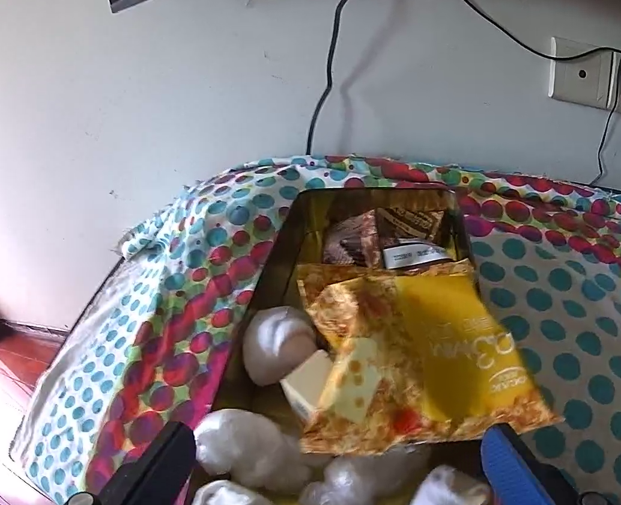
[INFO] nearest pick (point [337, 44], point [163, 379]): Point [163, 379].
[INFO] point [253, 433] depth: 16.7 cm.
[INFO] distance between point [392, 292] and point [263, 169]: 34.9 cm.
